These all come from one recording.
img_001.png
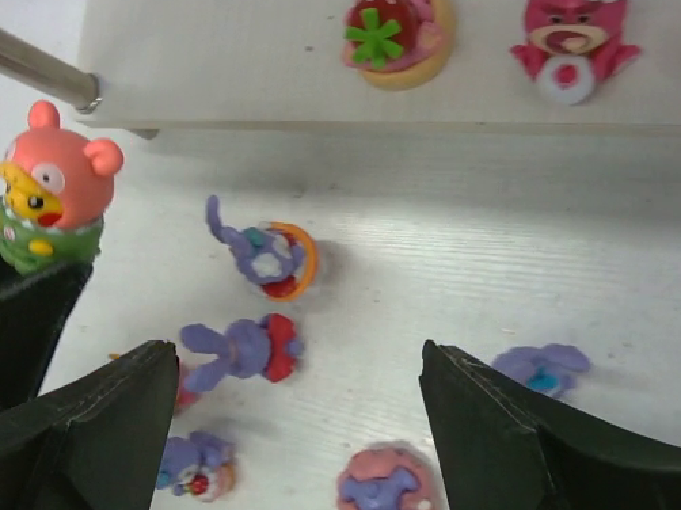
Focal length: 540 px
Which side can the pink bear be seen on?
Left

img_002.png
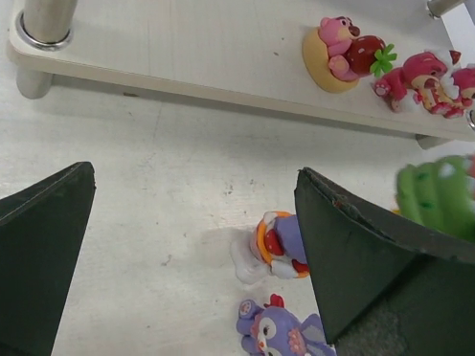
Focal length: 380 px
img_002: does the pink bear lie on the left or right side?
Right

